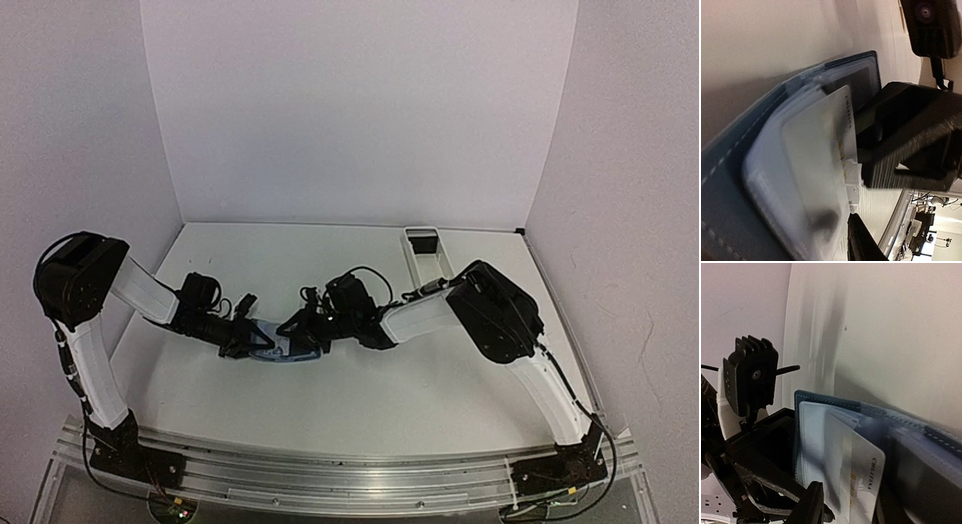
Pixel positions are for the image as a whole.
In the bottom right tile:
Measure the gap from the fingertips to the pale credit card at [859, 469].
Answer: Close to 0.8 inches.
